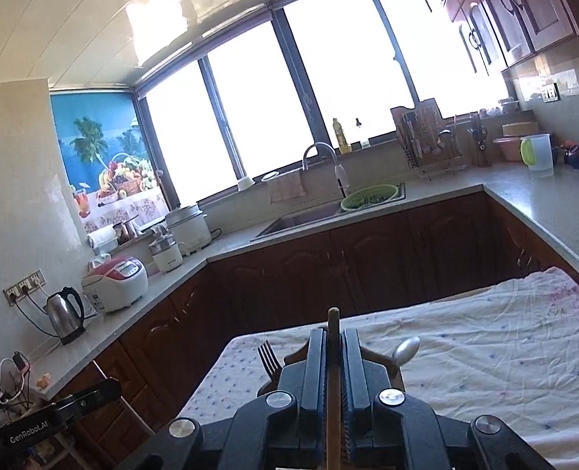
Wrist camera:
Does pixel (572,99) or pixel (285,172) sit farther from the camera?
pixel (285,172)
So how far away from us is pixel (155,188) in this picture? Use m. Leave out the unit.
2.4
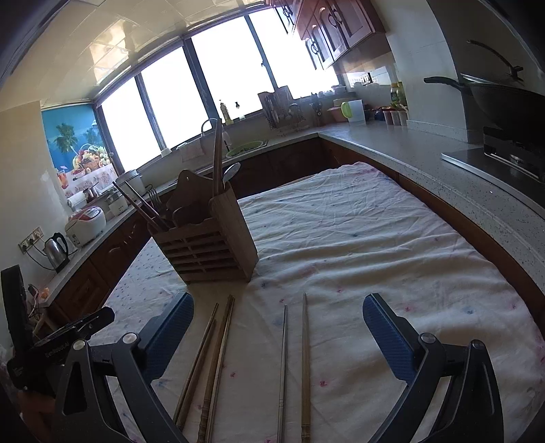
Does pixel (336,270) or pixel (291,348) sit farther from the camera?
pixel (336,270)
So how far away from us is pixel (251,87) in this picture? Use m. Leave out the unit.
1.6
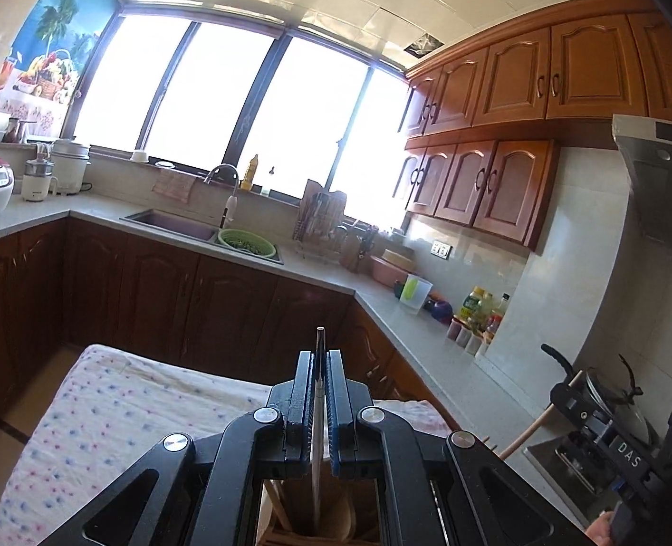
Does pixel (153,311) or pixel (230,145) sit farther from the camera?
pixel (230,145)
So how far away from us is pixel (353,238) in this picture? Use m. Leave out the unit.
1.7
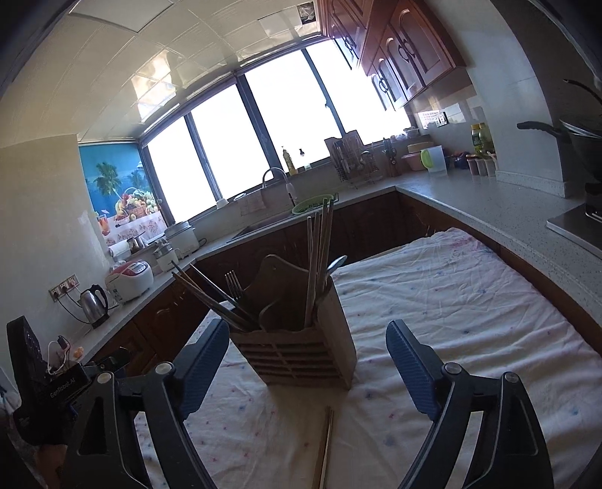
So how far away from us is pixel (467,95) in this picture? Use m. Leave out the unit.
0.8
